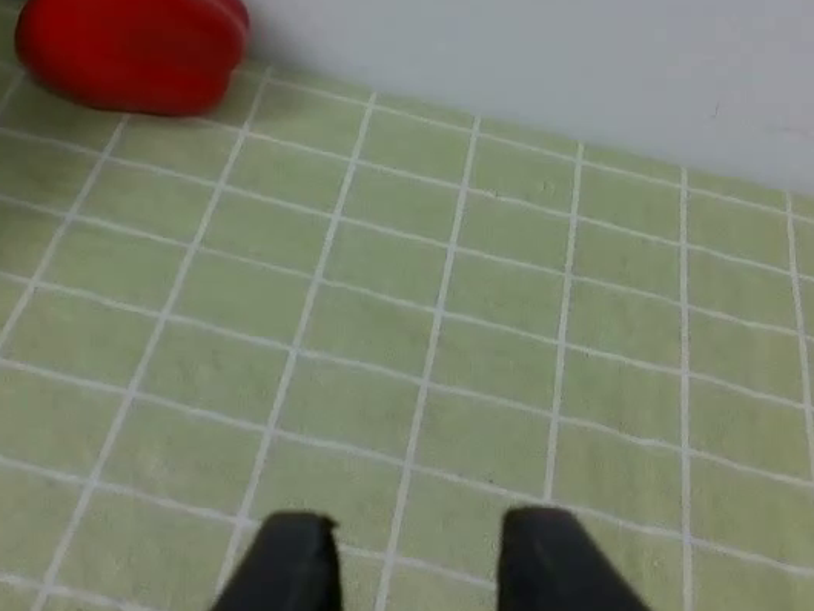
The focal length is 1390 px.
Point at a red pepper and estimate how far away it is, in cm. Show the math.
Pixel: (132, 28)
Endpoints: (20, 13), (246, 13)
Size in pixels = 246 - 20 = 226 px
Real size ≈ 9.0 cm
Depth = focal length × real size / size in pixels = 1390 × 9.0 / 226 = 55.4 cm
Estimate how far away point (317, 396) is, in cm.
48.4
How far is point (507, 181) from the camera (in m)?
0.600
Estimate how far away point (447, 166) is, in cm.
59.9
